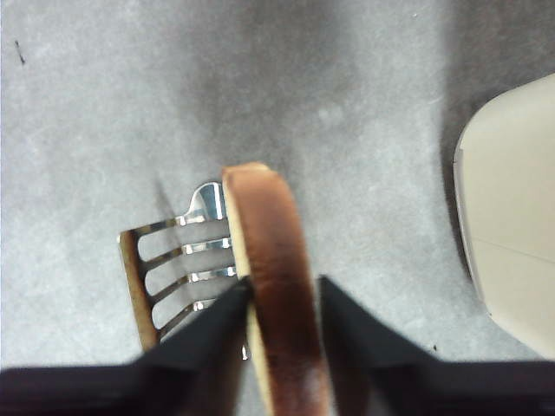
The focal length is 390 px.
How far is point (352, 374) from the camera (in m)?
0.089
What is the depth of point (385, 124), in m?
0.254
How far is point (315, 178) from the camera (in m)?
0.257
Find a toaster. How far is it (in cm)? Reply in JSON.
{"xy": [512, 235], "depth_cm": 19.1}
